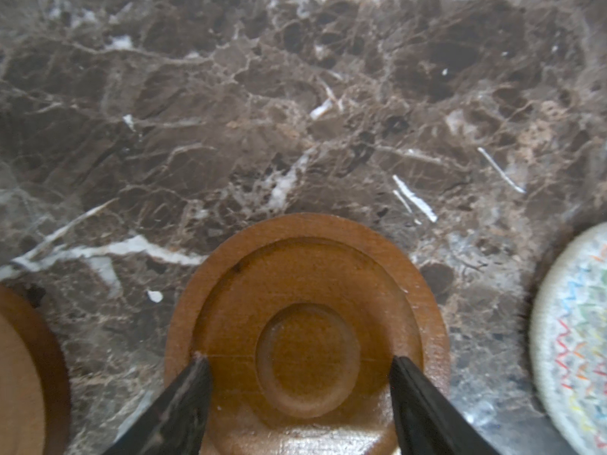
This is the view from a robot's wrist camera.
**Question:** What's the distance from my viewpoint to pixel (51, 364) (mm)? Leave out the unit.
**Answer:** 99

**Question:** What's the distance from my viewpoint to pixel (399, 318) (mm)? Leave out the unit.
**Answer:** 98

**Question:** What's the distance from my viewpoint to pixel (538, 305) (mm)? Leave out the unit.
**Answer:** 107

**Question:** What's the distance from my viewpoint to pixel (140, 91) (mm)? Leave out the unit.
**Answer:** 113

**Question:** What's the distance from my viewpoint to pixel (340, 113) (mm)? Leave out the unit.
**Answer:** 116

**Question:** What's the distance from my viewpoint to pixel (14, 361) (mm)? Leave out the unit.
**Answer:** 94

